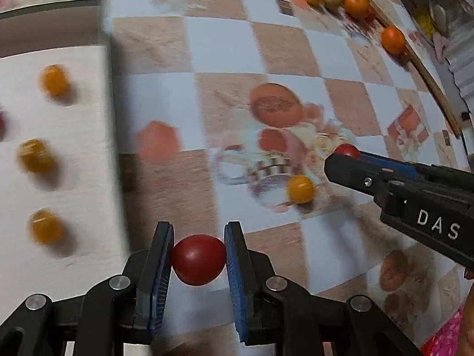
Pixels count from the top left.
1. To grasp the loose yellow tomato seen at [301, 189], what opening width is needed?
22 mm
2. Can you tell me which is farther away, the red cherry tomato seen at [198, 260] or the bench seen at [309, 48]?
The bench
